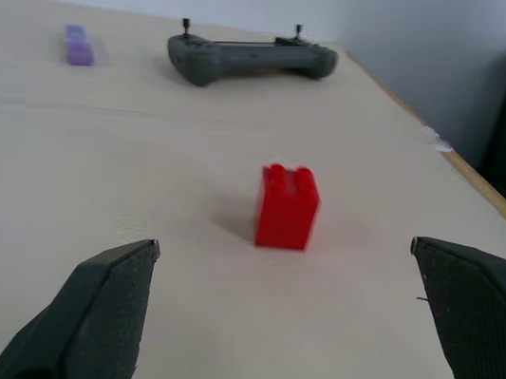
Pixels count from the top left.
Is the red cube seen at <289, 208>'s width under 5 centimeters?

Yep

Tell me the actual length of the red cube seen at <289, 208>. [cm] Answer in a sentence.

I'd guess 5.0 centimeters.

